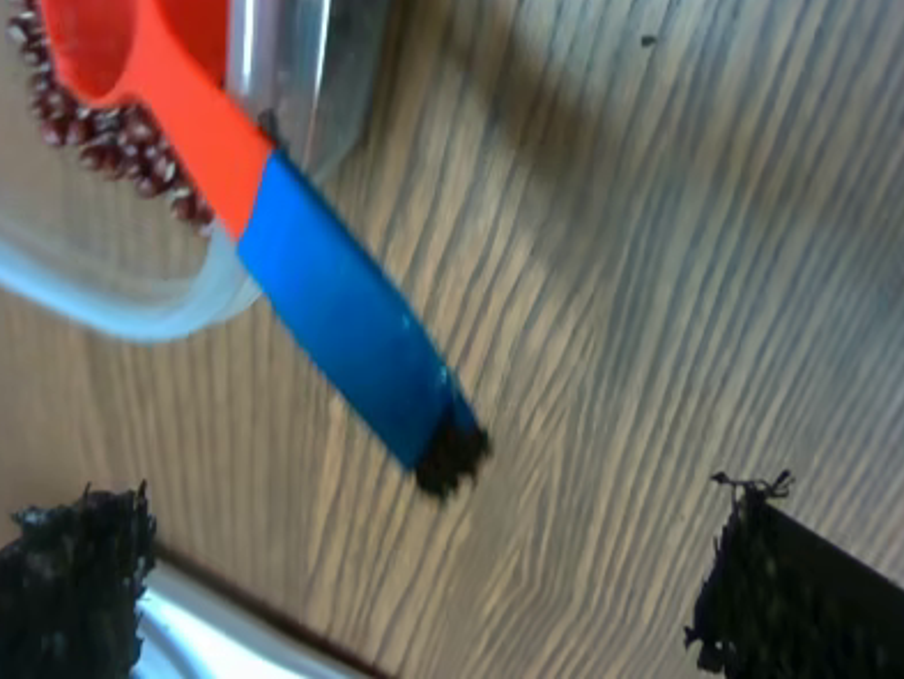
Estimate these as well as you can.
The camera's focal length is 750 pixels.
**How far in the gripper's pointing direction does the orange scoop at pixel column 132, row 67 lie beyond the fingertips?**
0.063 m along the approach axis.

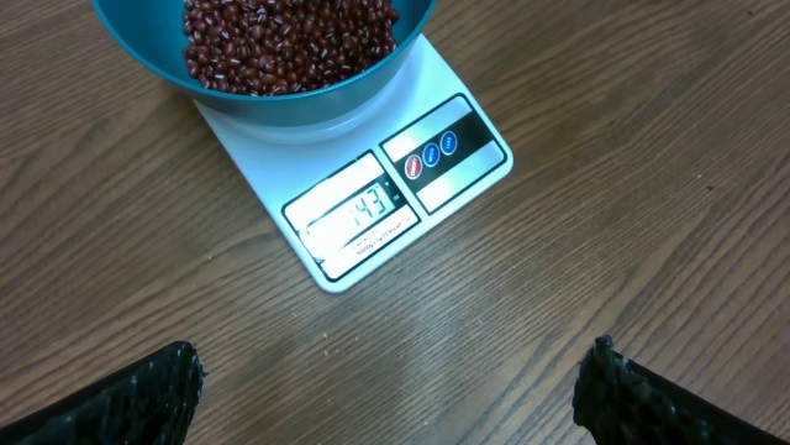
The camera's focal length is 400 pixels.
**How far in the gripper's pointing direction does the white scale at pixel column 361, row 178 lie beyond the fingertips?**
0.165 m along the approach axis.

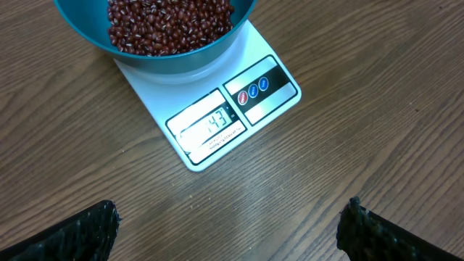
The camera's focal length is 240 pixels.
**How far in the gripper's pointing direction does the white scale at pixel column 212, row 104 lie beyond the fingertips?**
0.165 m along the approach axis.

